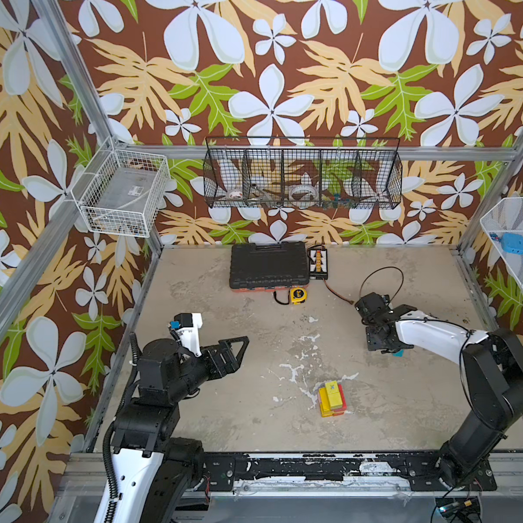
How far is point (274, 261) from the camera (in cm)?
114.8
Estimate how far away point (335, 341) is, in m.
0.984
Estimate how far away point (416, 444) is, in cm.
79.9
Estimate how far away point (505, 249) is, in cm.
86.8
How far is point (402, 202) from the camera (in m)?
1.108
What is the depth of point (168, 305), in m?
1.076
